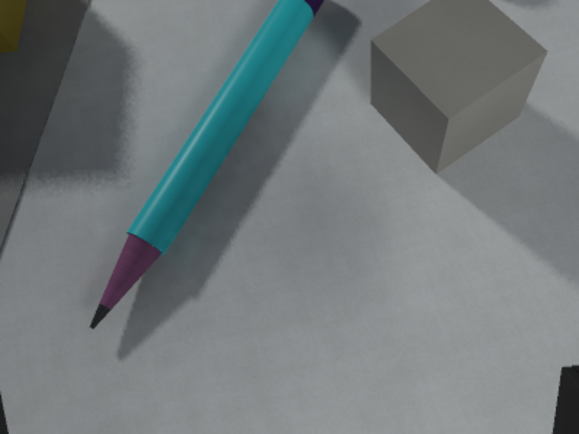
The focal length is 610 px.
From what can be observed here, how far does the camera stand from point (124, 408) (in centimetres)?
17.1

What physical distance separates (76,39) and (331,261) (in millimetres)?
129

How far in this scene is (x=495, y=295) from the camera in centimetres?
17.1

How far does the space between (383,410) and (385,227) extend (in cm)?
5.2

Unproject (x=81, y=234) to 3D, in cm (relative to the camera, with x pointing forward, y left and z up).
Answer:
(19.3, 6.7, -0.6)

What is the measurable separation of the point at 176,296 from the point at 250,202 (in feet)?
0.121

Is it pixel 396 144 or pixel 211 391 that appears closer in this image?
pixel 211 391

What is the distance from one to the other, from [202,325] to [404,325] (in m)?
0.058

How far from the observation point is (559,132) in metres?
0.187

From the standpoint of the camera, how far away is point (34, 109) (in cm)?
21.3

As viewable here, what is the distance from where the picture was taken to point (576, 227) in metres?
0.175

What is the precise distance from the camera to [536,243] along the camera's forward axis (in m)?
0.175

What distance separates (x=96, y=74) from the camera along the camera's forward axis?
0.217 metres

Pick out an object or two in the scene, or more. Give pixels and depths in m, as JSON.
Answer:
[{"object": "cube", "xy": [452, 74], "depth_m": 0.161}, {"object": "marker", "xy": [215, 134], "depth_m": 0.186}]

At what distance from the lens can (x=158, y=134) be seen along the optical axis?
0.204 meters

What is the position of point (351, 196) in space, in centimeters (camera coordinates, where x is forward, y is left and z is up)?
(18.7, -1.9, 0.6)
